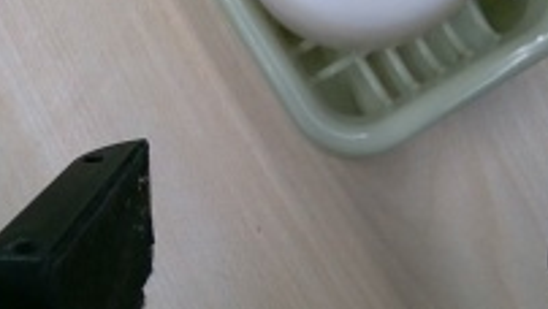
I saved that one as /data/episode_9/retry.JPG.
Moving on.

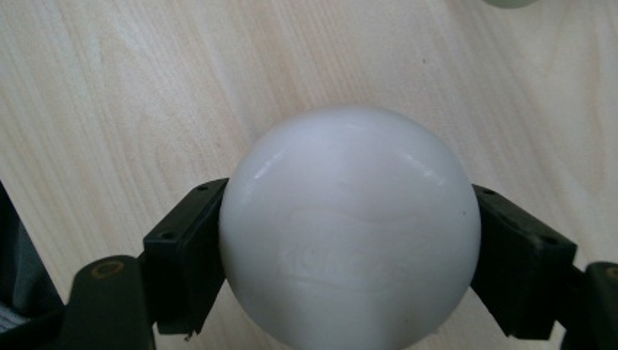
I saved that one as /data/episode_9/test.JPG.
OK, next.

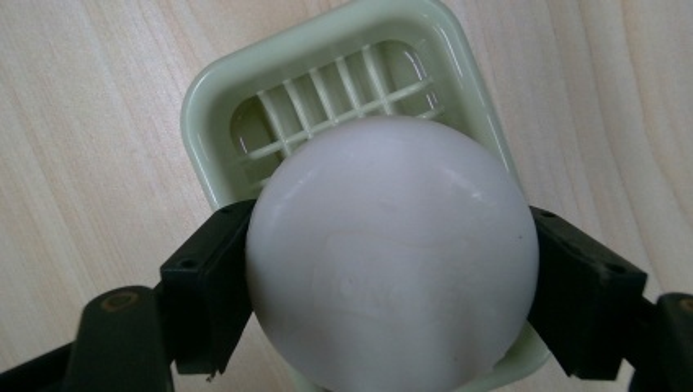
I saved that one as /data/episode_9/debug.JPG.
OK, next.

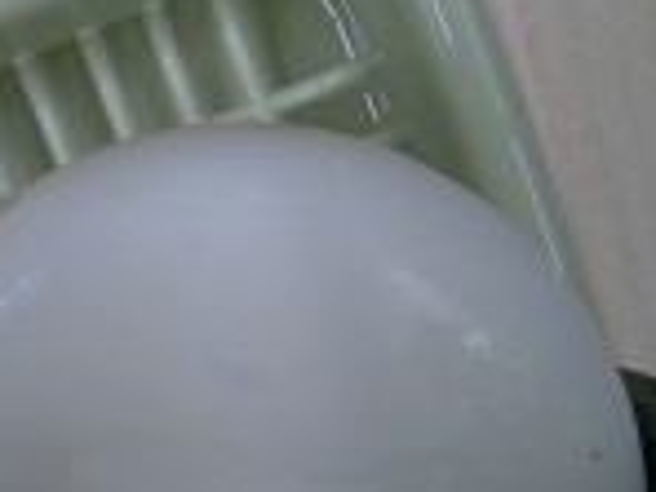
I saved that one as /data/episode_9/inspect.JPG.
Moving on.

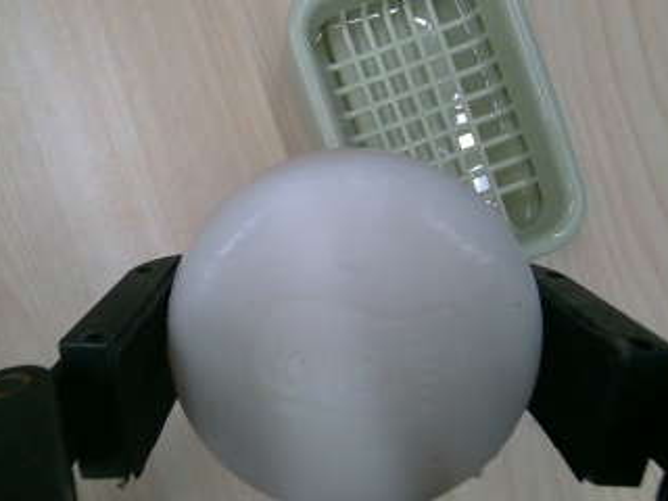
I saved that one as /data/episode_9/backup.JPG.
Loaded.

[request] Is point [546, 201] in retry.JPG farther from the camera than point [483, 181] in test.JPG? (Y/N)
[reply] Y
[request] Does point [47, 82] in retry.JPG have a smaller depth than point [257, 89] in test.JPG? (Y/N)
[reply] N
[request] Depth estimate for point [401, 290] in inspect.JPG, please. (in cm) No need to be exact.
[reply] Roughly 7 cm
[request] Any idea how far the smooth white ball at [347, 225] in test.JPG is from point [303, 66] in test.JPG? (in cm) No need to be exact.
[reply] Roughly 9 cm
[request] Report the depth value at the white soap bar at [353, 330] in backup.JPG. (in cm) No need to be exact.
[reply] Roughly 7 cm
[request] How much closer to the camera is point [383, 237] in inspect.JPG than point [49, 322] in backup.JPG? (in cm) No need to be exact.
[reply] 12 cm
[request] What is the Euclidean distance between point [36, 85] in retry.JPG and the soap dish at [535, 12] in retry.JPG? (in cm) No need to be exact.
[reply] Roughly 15 cm
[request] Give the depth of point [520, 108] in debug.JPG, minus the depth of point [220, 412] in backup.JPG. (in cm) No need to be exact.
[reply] 6 cm
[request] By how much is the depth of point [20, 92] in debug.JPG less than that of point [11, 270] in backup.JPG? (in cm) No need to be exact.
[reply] 5 cm
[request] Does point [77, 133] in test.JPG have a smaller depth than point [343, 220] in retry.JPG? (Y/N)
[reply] Y
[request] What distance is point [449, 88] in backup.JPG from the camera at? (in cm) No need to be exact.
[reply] Roughly 18 cm
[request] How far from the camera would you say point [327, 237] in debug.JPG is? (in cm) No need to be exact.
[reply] Roughly 7 cm
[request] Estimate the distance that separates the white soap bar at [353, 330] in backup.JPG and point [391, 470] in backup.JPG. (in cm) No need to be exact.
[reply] Roughly 2 cm
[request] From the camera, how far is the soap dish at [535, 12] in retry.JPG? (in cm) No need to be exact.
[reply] Roughly 15 cm
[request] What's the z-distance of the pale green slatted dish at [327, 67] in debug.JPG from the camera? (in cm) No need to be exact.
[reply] Roughly 11 cm
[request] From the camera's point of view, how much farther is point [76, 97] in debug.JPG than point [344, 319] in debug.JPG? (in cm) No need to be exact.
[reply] Roughly 6 cm
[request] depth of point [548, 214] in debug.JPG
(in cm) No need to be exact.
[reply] Roughly 9 cm
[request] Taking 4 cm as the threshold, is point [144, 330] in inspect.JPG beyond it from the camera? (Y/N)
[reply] Y
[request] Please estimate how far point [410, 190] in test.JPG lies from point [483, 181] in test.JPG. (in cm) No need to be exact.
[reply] Roughly 9 cm
